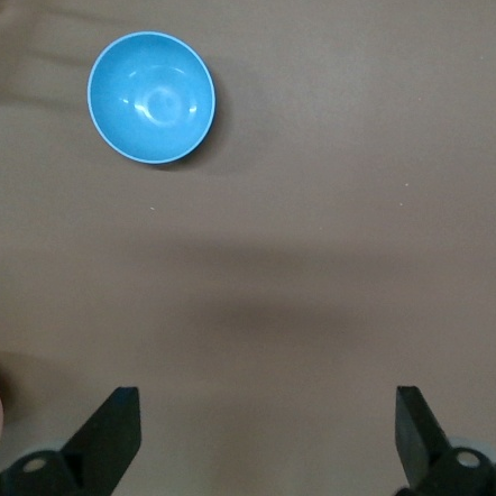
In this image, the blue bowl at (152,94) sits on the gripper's left.
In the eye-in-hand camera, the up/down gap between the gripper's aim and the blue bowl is 0.19 metres up.
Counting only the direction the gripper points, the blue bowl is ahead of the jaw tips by 0.35 metres.
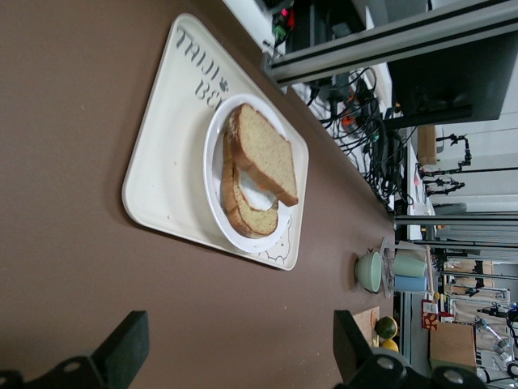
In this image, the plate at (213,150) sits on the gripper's left.
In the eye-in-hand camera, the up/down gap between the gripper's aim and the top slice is 0.10 metres up.
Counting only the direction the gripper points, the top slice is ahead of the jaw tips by 0.26 metres.
